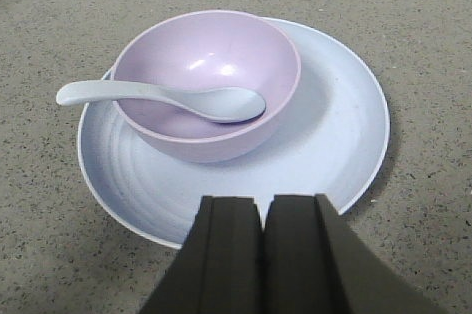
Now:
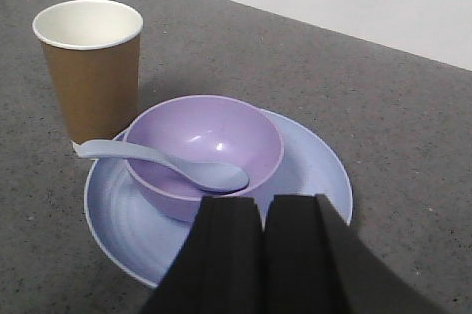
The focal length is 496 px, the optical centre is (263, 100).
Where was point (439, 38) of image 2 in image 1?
out of view
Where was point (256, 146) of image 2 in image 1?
[270, 64]
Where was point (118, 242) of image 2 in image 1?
[123, 192]
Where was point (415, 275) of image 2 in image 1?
[469, 195]
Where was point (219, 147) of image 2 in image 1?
[227, 70]
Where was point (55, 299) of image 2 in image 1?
[61, 262]
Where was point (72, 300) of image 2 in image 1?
[80, 262]
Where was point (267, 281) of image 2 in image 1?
on the gripper
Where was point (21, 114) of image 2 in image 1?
[7, 54]
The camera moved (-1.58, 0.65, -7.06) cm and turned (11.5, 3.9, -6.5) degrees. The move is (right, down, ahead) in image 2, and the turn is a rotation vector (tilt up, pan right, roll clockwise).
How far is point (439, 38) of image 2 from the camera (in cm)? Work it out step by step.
Same point in image 1: out of view, so can't triangulate
Depth ≈ 68.3 cm
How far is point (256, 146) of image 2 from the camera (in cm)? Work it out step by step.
Same point in image 1: (270, 64)
Lens distortion: small
Without the rotation = (270, 64) rotated by (-11.5, -3.9, 6.5) degrees = (234, 163)
Disparity in x = 234 - 256 = -22 px
Pixels from centre = 234 - 263 = -29 px
Depth = (focal length * move right - pixels from centre * move ahead) / disparity = (496 * (-1.58) - (-29) * (-7.06)) / (-22) = (-783.68 - 204.74) / (-22) = -988.42 / (-22) = 44.9 cm
